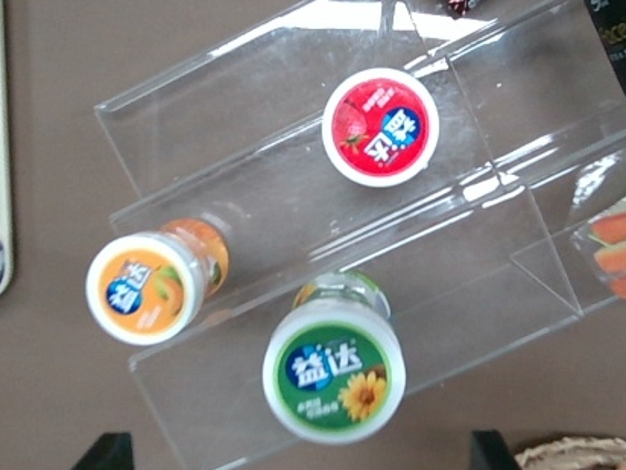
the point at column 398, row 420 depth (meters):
0.464
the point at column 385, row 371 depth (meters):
0.225
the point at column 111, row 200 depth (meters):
0.463
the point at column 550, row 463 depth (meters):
0.415
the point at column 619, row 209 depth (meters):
0.269
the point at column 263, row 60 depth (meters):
0.437
